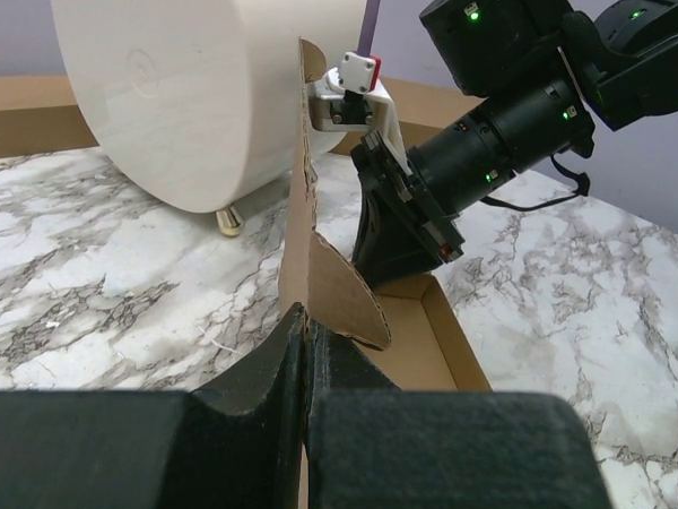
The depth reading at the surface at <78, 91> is 16.0 in.
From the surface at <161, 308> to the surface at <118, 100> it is 7.5 in.
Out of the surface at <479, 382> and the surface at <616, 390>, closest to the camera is the surface at <479, 382>.
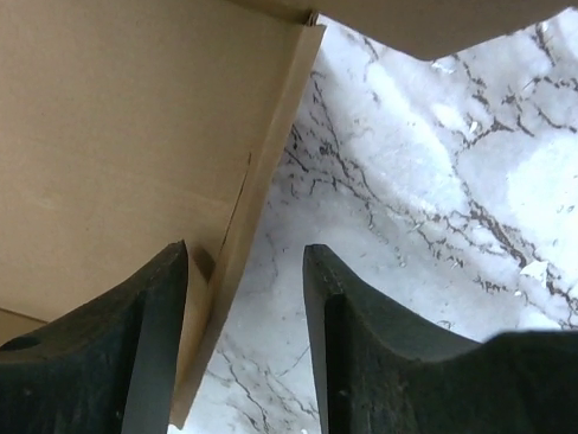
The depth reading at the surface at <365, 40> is 5.6 in.
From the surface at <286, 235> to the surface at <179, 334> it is 2.0 in.
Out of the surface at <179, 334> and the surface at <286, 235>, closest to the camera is the surface at <179, 334>.
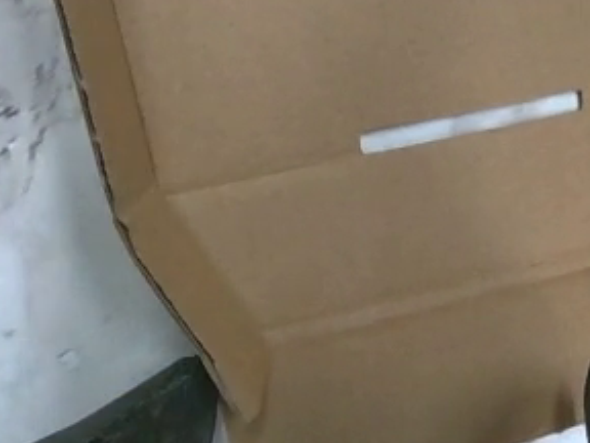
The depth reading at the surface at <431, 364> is 6.2 in.
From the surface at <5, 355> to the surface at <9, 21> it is 2.3 in.
